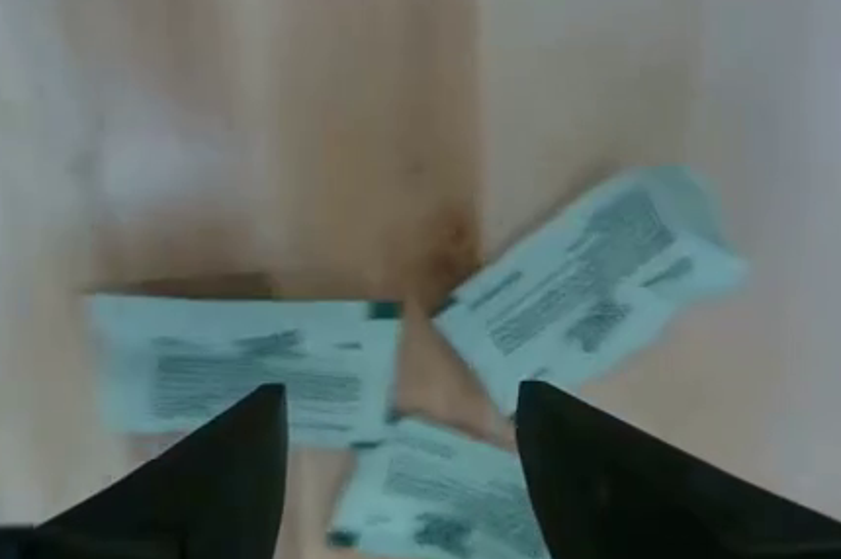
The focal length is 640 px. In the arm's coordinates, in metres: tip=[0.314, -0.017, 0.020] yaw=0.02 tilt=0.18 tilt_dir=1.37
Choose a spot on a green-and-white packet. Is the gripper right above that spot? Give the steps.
Green-and-white packet: pixel (574, 301)
Where the gripper would land: (396, 376)
Gap right in the picture ≈ 0.036 m
Gap up in the picture ≈ 0.015 m
Picture right, in the arm's axes = (cos(yaw), sin(yaw)) = (cos(0.02), sin(0.02)) = (1.000, 0.020)
Picture up, in the arm's axes = (-sin(yaw), cos(yaw)) = (-0.020, 1.000)
Move = gap right * picture right + gap up * picture up = 0.036 * (1.000, 0.020) + 0.015 * (-0.020, 1.000) = (0.036, 0.016) m
New position = tip + move = (0.314, -0.017) + (0.036, 0.016) = (0.350, -0.001) m
Distance to move = sqrt(0.036^2 + 0.016^2) = 0.039 m
Lined up (within 0.02 m)? 0.039 >= 0.02, so no
